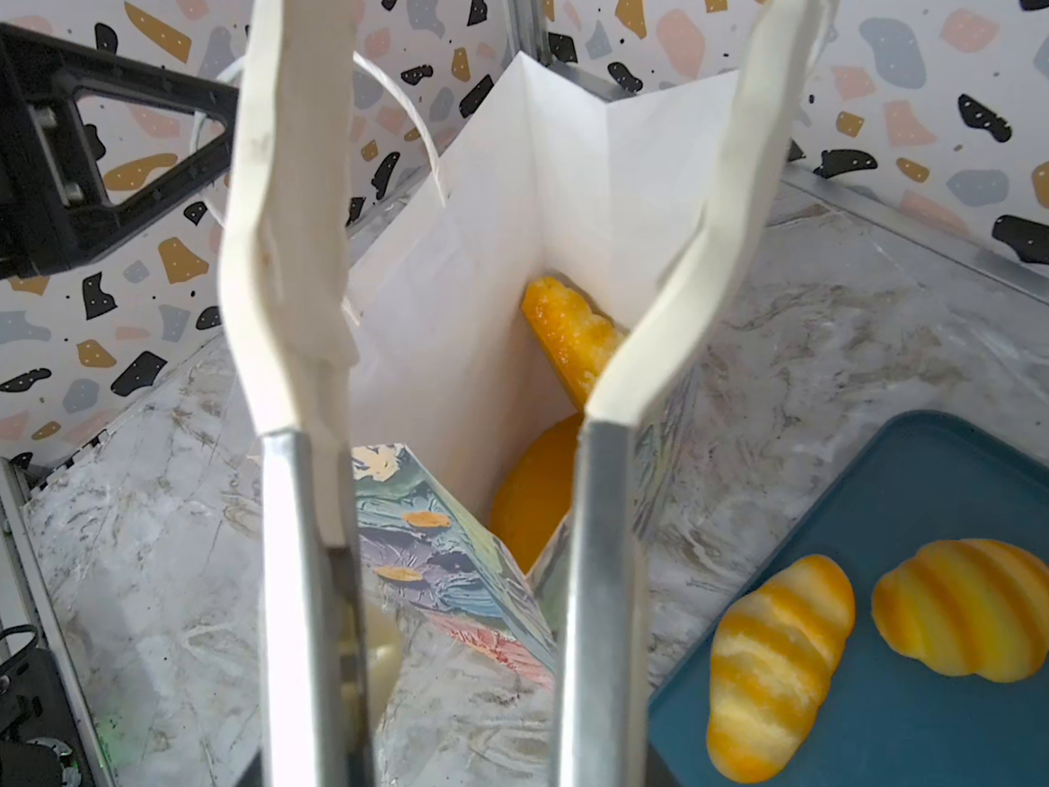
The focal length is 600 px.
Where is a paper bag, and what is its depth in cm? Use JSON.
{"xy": [475, 297], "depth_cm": 29.9}
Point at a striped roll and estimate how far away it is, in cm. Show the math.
Location: (776, 661)
Edges: (728, 778), (811, 557)
Span in pixels = sqrt((811 - 728)^2 + (778 - 557)^2) = 236 px
True span: about 12.8 cm
Depth = focal length * true span / span in pixels = 600 * 12.8 / 236 = 32.5 cm
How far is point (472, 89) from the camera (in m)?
0.726
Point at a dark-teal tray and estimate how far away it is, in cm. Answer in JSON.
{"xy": [1005, 782], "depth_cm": 31.2}
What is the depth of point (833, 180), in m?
0.538
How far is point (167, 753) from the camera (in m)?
0.424
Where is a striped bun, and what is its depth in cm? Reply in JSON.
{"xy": [969, 607], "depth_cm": 31.9}
